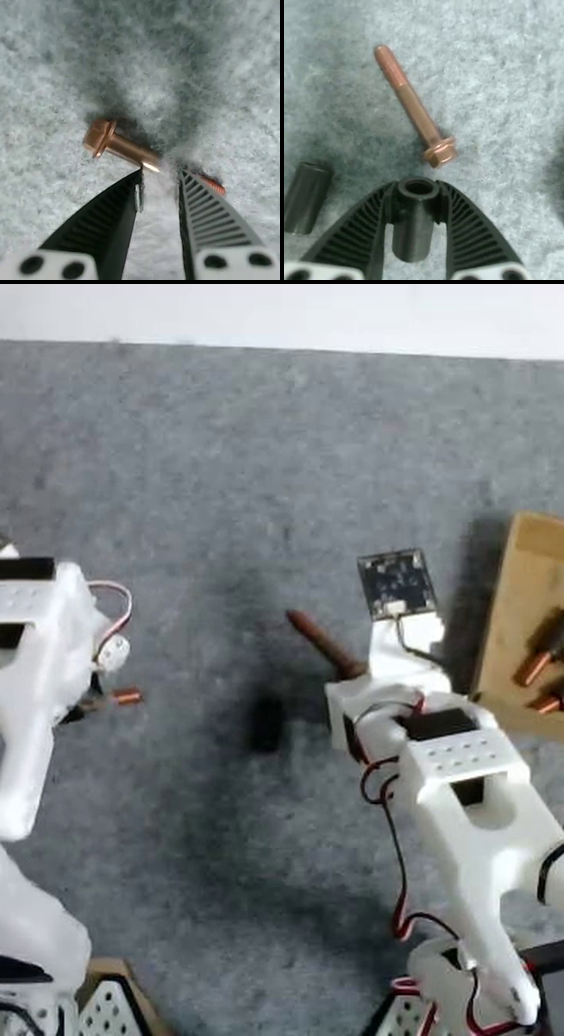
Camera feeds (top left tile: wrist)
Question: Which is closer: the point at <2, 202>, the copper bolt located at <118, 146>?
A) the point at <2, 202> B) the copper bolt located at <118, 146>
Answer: B)

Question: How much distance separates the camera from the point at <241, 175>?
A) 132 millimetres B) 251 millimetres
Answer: A)

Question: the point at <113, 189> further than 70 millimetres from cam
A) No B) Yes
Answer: B)

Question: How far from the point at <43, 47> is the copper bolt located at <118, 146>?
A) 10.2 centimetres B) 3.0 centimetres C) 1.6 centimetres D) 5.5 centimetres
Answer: D)

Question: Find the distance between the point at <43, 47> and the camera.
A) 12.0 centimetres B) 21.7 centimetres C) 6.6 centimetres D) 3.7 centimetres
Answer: A)

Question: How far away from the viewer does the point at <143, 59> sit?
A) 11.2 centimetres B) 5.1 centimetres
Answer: A)

